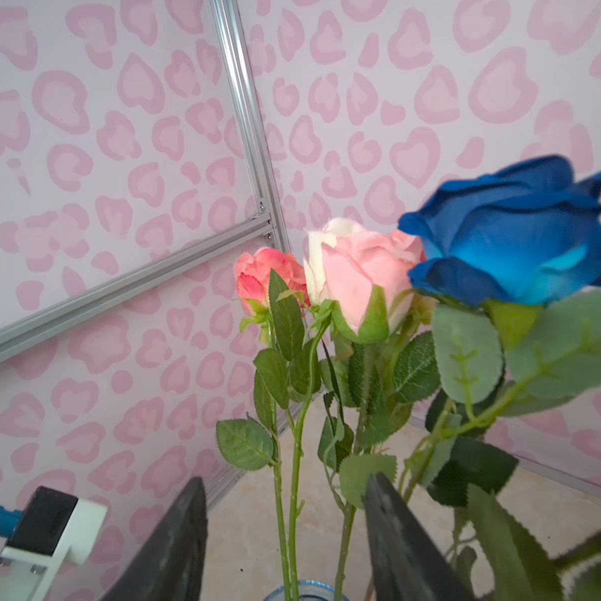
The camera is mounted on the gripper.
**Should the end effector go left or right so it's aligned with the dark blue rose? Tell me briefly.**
Right, I think.

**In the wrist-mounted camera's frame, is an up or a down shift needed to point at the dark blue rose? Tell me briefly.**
Up, as the camera sees it.

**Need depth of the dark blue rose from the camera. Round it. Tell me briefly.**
Somewhere near 11 centimetres.

